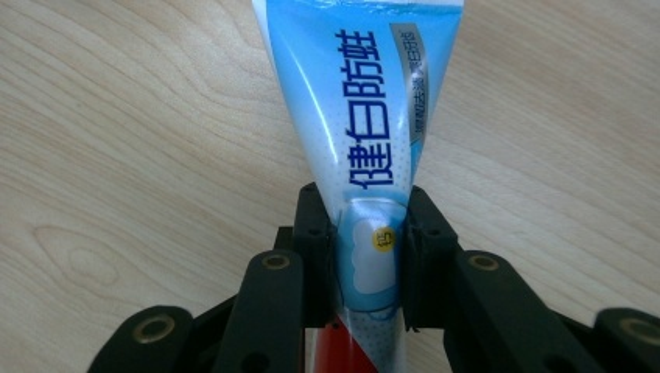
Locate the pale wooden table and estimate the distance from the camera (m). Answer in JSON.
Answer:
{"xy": [117, 156], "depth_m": 0.149}

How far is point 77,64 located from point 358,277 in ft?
0.52

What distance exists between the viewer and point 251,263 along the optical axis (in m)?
0.07

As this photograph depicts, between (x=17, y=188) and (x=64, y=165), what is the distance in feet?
0.08

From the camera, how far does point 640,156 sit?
135 mm

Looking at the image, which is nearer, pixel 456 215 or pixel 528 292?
pixel 528 292

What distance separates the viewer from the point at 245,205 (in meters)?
0.15

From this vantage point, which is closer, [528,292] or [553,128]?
[528,292]

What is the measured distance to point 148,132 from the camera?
5.86 inches

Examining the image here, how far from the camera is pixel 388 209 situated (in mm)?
83

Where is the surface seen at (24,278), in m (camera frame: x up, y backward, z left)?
(-0.041, -0.151, 0.137)

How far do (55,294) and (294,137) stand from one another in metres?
0.13

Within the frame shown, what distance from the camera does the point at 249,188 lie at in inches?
5.74

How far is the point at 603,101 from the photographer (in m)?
0.14

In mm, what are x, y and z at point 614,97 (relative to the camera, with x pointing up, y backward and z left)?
(37, -136, -116)

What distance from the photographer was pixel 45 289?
0.15 meters

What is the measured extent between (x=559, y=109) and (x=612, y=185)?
1.48 inches
